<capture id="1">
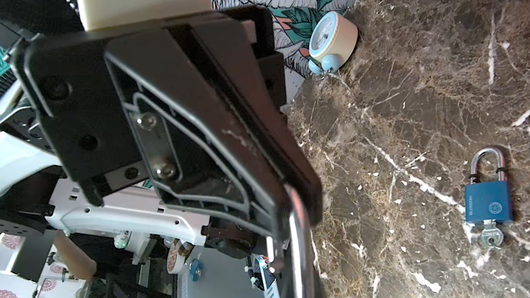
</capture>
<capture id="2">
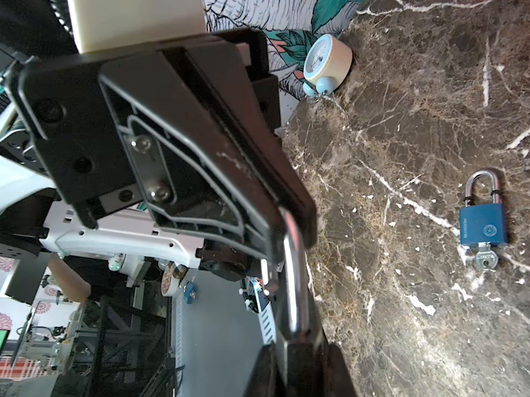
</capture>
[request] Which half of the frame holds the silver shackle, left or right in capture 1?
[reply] right
